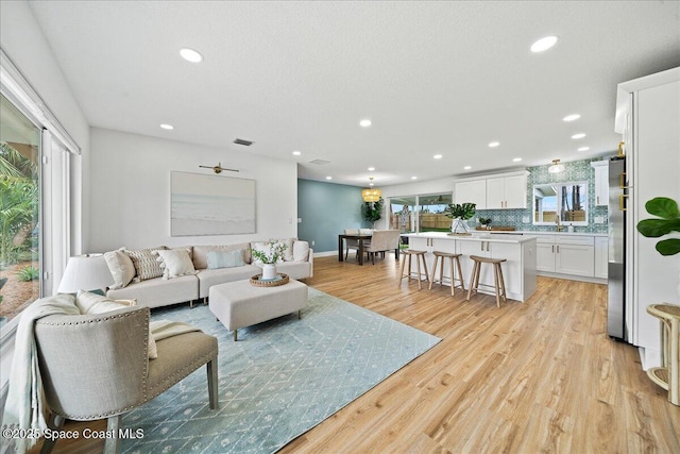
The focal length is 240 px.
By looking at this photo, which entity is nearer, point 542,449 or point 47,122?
point 542,449

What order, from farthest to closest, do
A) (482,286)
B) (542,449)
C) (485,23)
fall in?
(482,286) → (485,23) → (542,449)

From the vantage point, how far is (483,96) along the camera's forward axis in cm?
253

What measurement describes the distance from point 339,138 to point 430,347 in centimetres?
317

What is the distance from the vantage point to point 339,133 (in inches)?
145

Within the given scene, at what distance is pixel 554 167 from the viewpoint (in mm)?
5043

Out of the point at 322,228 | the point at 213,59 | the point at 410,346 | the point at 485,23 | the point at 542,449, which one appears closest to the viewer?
the point at 542,449

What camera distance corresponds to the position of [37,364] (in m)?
1.02

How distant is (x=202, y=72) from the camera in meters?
2.15

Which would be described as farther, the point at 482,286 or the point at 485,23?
the point at 482,286

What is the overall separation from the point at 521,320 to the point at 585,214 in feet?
13.4

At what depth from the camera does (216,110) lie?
2908 millimetres

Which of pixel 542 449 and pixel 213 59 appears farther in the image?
pixel 213 59

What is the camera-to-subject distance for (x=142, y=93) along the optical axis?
99.4 inches

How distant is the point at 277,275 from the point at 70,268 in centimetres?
181

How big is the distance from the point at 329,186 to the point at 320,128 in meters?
4.76

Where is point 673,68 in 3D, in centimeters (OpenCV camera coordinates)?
(261, -124, 188)

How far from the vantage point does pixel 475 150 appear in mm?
4480

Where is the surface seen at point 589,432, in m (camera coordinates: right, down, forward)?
(1.44, 1.19, 1.39)

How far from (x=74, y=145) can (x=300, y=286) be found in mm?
2949

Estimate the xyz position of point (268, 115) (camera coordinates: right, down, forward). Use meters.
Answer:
(-0.91, -1.41, 3.05)

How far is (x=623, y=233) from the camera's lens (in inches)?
89.2

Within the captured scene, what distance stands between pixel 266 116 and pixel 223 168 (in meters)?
1.97
